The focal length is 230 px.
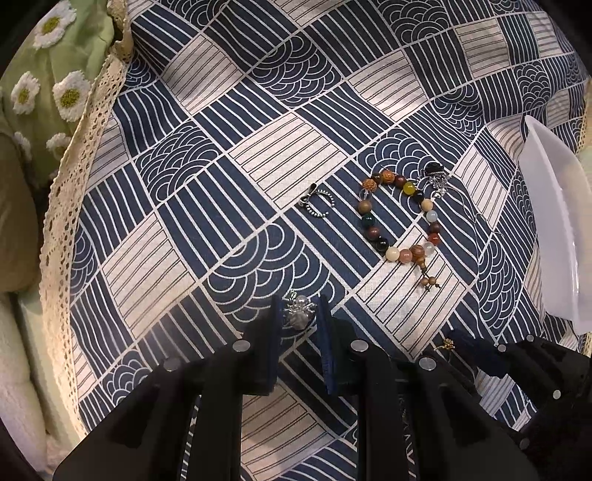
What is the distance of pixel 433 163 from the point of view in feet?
0.589

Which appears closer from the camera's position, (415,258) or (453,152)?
(415,258)

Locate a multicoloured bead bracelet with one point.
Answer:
(402, 218)

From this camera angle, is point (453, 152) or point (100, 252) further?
point (453, 152)

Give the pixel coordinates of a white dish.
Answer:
(555, 222)

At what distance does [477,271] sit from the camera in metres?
0.153

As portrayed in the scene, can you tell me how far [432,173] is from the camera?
172mm

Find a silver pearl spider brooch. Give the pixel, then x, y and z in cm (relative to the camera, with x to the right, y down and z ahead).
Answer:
(299, 313), at (0.3, 4.3, 14.1)

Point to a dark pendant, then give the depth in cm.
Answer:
[437,178], 17.6 cm

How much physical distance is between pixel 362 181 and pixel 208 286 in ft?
0.463

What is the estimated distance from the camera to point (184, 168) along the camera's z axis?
174mm

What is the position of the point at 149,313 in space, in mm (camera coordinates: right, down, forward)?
(-109, 50, 140)

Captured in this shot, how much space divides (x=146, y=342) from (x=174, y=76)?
0.843 feet

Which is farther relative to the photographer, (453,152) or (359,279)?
(453,152)

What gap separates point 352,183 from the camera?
0.172 metres

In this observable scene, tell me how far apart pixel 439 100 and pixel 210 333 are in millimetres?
334

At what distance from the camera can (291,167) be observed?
0.573ft

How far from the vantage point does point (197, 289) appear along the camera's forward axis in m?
0.148

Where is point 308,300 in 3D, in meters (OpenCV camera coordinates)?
(0.009, 0.036, 0.147)

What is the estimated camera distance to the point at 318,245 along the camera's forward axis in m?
0.158

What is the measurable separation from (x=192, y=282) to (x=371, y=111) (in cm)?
22.7

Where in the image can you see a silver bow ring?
(317,202)
